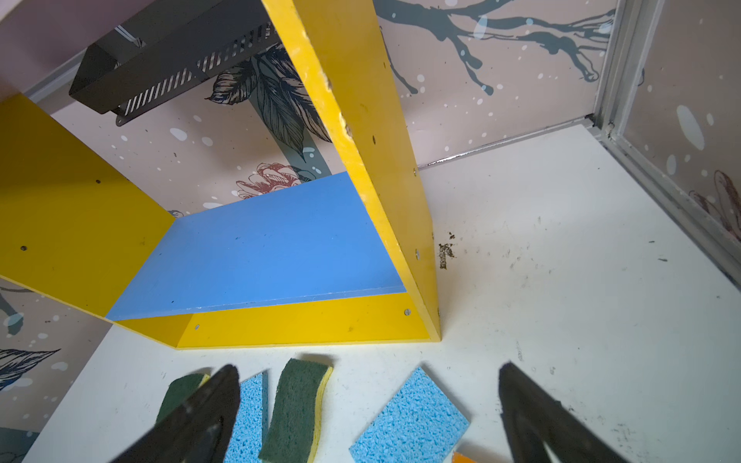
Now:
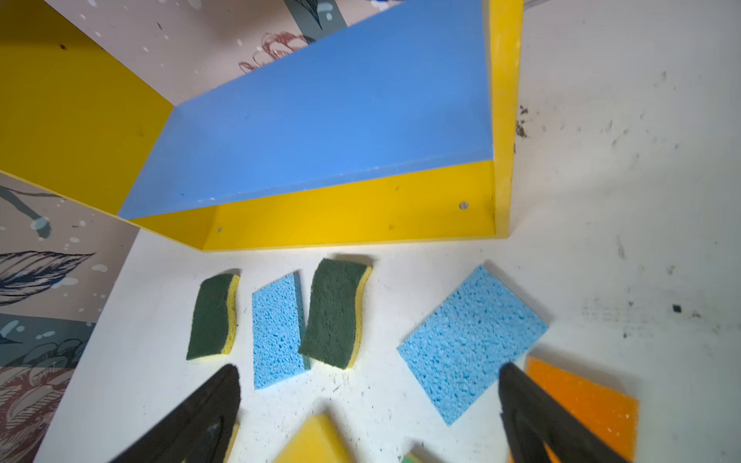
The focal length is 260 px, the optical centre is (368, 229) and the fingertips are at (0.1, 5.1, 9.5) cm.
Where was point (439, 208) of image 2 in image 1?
[388, 314]
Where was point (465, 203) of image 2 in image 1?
[408, 310]
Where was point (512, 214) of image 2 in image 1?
[443, 321]
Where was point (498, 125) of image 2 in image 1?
[402, 276]
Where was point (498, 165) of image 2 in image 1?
[411, 295]
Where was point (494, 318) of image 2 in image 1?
[428, 416]
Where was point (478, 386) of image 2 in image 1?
out of view
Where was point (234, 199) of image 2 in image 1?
[219, 309]
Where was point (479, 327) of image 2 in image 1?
[417, 425]
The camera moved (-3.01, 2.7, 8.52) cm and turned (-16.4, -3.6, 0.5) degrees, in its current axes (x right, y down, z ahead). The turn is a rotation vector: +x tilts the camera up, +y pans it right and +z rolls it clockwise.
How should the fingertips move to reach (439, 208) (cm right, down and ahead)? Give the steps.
Match in image 1: (388, 314)
Lens distortion: small
Without the rotation = (388, 314) rotated by (16.4, 3.6, -0.5) degrees = (404, 237)
Shift in x = 404 - 439 = -35 px
Pixels from centre = 404 - 368 = 36 px
Depth = (focal length × move right - pixels from centre × move ahead) / shift = (260 × (-3.01) - 36 × 8.52) / (-35) = (-782.6 - 306.72) / (-35) = -1089.32 / (-35) = 31.1 cm
Right of the camera ≈ 8.4 cm
Down from the camera ≈ -2.2 cm
Offset = (right, down, depth) - fingertips = (8.4, -2.2, 31.1) - (0.1, 5.1, 9.5) = (8.3, -7.3, 21.6) cm
Would the fingertips close on that exact spot? no
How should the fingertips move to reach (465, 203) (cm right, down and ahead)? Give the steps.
Match in image 1: (408, 310)
Lens distortion: small
Without the rotation = (408, 310) rotated by (16.4, 3.6, -0.5) degrees = (423, 233)
Shift in x = 423 - 465 = -42 px
Pixels from centre = 423 - 368 = 55 px
Depth = (focal length × move right - pixels from centre × move ahead) / shift = (260 × (-3.01) - 55 × 8.52) / (-42) = (-782.6 - 468.6) / (-42) = -1251.2 / (-42) = 29.8 cm
Right of the camera ≈ 11.0 cm
Down from the camera ≈ -2.8 cm
Offset = (right, down, depth) - fingertips = (11.0, -2.8, 29.8) - (0.1, 5.1, 9.5) = (10.9, -7.9, 20.3) cm
Would the fingertips close on that exact spot? no
